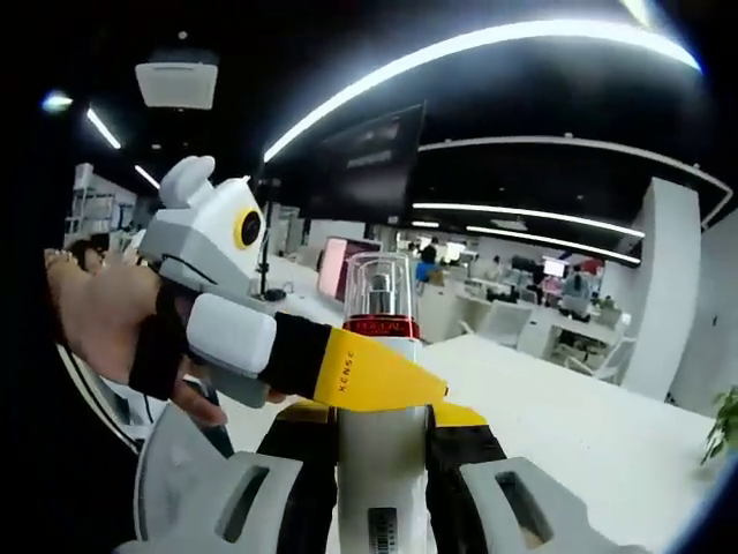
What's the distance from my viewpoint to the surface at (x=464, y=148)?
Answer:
~9.7 feet
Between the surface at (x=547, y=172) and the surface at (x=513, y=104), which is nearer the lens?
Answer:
the surface at (x=513, y=104)
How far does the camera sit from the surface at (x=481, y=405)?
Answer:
~1.9 feet
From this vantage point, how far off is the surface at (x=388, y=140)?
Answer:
~2.0 feet
